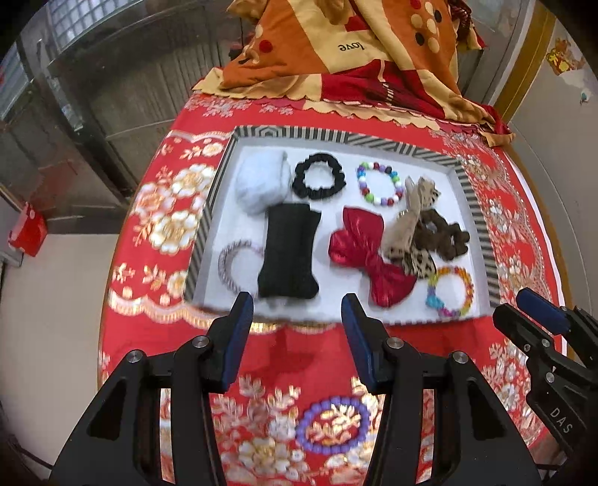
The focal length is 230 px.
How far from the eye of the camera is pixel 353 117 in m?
0.343

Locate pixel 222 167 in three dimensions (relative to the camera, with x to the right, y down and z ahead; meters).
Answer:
(-0.083, -0.088, 0.244)

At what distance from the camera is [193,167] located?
0.285 meters

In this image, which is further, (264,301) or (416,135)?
(416,135)

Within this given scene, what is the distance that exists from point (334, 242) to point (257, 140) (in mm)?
184

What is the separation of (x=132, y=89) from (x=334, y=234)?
2.877 feet

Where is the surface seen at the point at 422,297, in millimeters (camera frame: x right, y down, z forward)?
(135, 56, 216)

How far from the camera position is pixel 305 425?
0.162 m

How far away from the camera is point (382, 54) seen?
34.1 centimetres

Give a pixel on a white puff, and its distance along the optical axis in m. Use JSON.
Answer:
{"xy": [258, 183], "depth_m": 0.218}

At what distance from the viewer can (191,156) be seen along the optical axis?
295mm

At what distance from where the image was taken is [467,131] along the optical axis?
36.3cm

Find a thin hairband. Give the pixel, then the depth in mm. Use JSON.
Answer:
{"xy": [230, 265], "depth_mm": 226}

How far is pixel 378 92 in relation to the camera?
353 mm

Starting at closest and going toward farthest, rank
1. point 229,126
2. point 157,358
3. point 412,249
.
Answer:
point 157,358, point 412,249, point 229,126

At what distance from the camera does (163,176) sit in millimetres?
270

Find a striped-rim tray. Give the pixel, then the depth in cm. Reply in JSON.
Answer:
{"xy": [374, 140], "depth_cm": 27.0}

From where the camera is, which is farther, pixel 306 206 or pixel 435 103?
pixel 435 103

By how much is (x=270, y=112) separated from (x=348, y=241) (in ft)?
0.897

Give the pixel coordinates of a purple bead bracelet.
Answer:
(333,421)

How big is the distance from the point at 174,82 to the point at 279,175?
2.229ft
